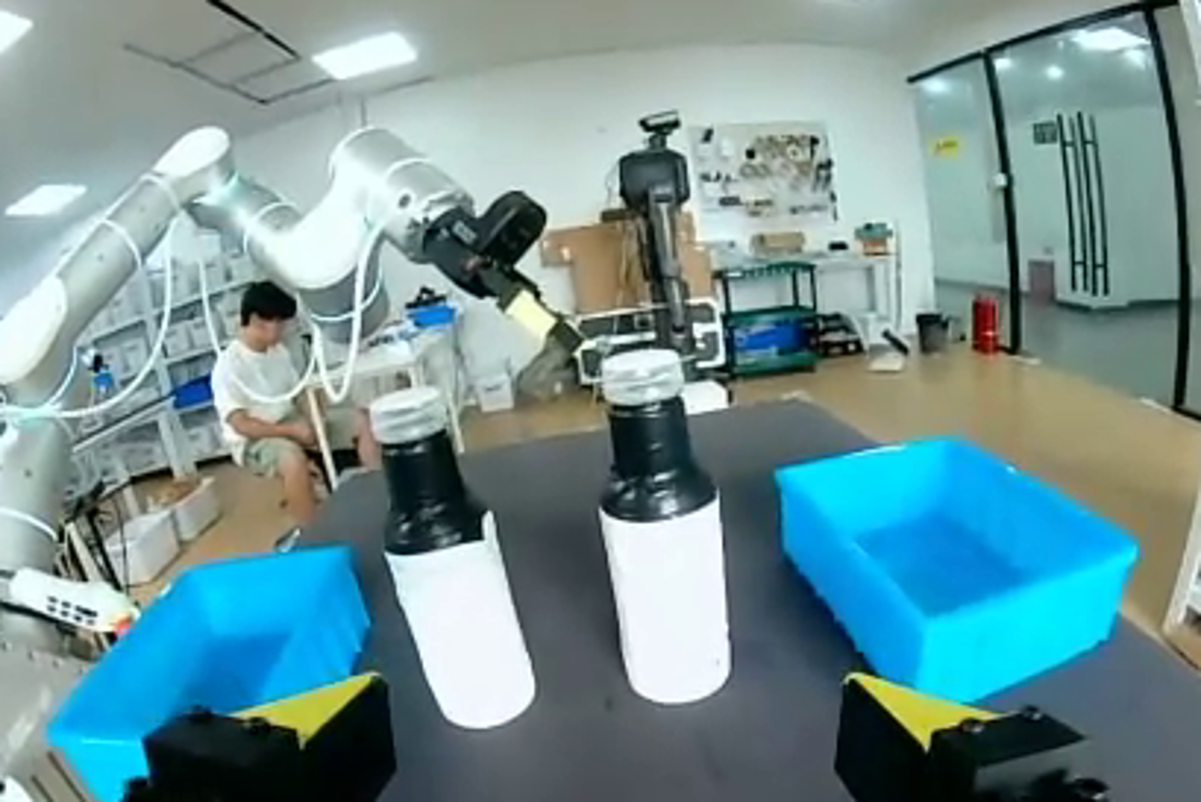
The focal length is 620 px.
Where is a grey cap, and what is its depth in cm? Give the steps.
Pixel: (638, 377)
Edges: (603, 377), (682, 377)
Span in pixels = 682 - 603 = 79 px
Actual span ~ 3.8 cm
Depth = focal length * actual span / span in pixels = 620 * 3.8 / 79 = 29.8 cm
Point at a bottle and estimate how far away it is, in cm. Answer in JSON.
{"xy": [444, 539], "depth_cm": 30.0}
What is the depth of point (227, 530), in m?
2.788
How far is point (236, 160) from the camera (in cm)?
365.7
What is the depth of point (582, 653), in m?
0.404
